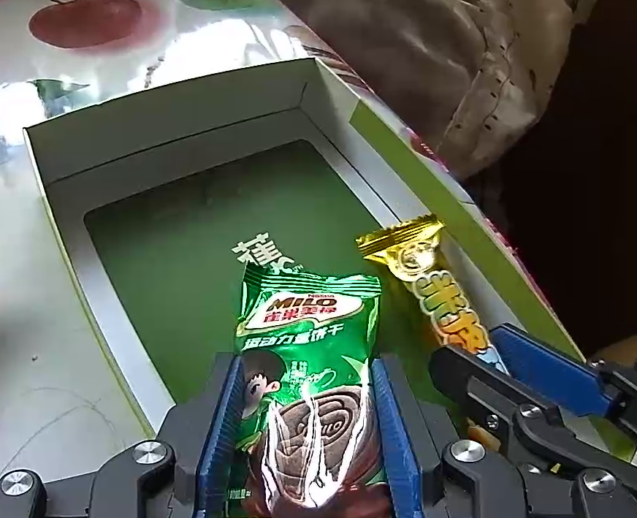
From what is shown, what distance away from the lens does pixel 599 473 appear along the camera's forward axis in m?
0.067

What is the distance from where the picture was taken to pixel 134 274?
16.3 centimetres

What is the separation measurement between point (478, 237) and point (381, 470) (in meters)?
0.117

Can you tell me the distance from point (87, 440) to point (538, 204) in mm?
848

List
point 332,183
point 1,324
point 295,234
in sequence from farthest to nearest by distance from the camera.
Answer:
point 332,183, point 295,234, point 1,324

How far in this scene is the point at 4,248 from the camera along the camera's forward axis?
152 mm

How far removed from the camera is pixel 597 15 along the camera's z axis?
1.694ft

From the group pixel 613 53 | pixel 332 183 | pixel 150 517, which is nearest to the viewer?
pixel 150 517

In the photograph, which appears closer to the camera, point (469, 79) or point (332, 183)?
point (332, 183)

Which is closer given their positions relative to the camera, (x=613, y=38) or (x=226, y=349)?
(x=226, y=349)

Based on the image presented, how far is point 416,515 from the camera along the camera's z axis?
6.9 cm

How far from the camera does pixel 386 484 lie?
0.095 metres

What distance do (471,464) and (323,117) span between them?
194 mm

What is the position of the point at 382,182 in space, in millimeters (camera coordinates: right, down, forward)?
(31, -37, 216)

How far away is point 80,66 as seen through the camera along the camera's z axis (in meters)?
0.221

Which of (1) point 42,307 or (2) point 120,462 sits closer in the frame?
(2) point 120,462

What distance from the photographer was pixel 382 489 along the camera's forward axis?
95 mm

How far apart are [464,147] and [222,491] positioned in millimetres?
529

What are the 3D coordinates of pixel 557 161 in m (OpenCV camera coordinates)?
(0.441, -0.178, 0.733)

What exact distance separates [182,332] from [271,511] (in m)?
0.083

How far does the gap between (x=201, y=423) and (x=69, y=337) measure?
8.5 cm

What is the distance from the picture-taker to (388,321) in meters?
0.183

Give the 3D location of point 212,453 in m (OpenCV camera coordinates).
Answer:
(-0.021, 0.038, 0.081)
